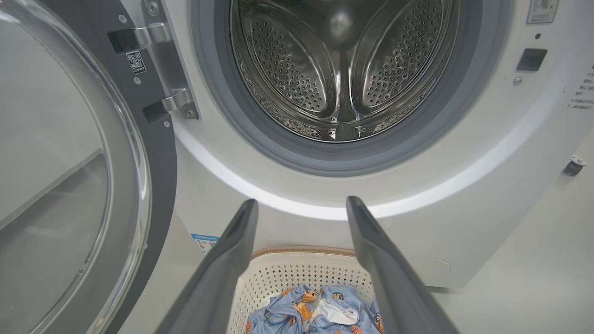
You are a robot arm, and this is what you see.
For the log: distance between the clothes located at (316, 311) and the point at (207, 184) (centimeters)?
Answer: 30.8
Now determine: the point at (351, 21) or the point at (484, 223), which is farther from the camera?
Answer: point at (351, 21)
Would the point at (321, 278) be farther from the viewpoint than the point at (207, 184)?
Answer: Yes
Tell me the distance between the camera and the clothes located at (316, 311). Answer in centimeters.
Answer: 42.5
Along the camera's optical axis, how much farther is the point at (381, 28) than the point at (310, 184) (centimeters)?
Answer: 9.6
